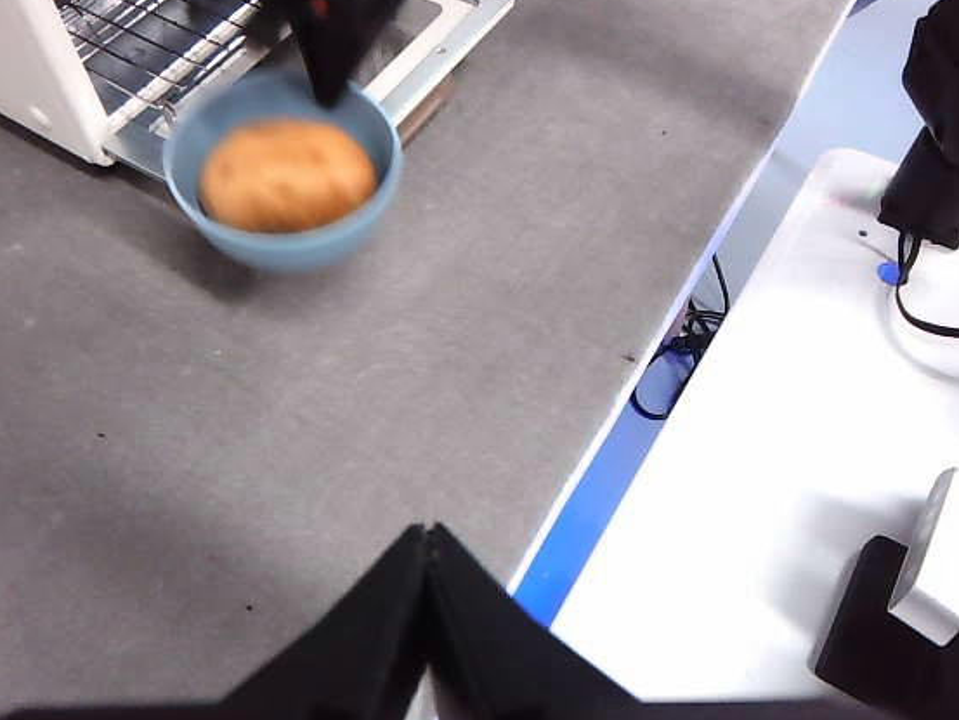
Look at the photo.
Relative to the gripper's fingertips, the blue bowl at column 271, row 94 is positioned 9.4 centimetres to the left, 7.2 centimetres up and 40.4 centimetres forward.
